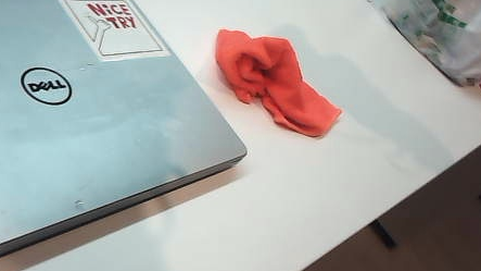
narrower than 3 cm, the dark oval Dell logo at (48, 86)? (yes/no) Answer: no
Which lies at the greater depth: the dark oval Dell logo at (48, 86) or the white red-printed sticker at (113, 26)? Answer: the white red-printed sticker
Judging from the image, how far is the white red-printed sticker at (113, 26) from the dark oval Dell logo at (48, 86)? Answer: 12.7 cm
